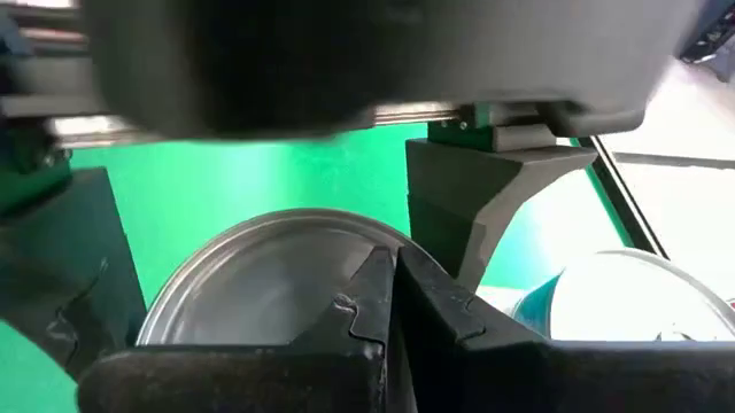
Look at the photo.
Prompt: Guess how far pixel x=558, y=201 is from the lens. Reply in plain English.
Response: From where the picture was taken, pixel x=558, y=201 is about 16.9 in away.

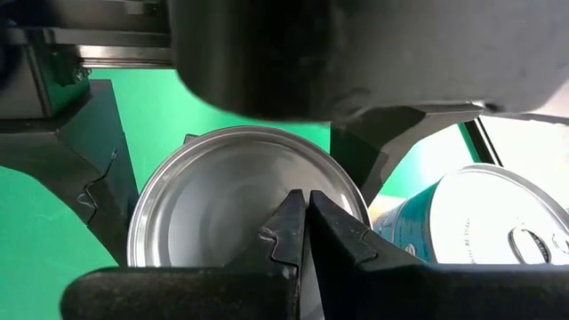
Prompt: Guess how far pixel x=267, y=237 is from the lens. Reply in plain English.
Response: From where the picture was taken, pixel x=267, y=237 is about 2.8 in away.

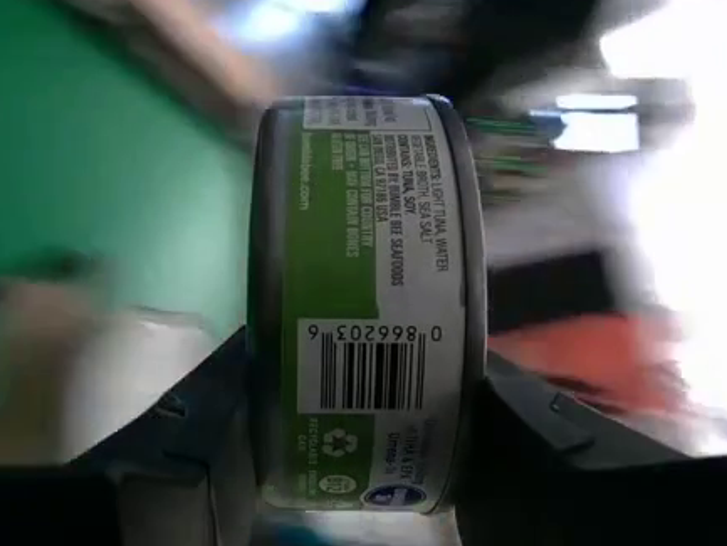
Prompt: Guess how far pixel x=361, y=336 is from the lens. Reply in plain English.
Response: From where the picture was taken, pixel x=361, y=336 is about 3.0 in away.

